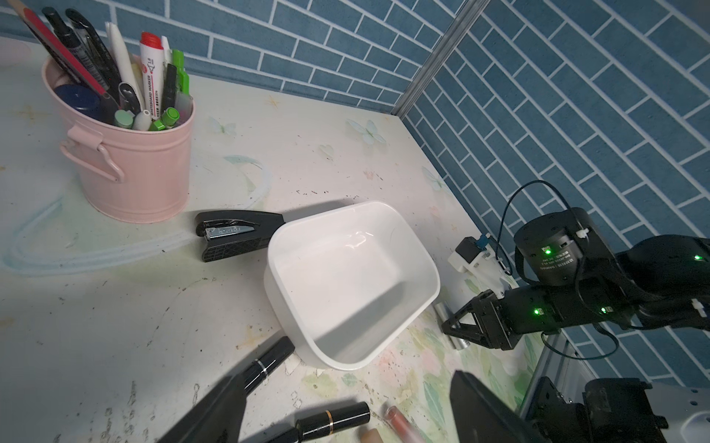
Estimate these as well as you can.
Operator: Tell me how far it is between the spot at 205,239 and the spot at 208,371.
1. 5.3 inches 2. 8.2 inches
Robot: 1. 5.3 inches
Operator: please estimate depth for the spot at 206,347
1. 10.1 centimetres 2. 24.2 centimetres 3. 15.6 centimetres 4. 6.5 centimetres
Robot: 2. 24.2 centimetres
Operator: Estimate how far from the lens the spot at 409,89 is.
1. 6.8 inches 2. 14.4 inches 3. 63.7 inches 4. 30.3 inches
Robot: 4. 30.3 inches
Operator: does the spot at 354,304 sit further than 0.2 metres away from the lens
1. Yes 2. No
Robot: 1. Yes
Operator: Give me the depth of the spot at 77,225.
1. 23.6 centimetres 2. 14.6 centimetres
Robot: 1. 23.6 centimetres
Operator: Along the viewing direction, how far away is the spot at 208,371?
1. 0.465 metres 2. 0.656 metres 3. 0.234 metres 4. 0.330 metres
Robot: 3. 0.234 metres
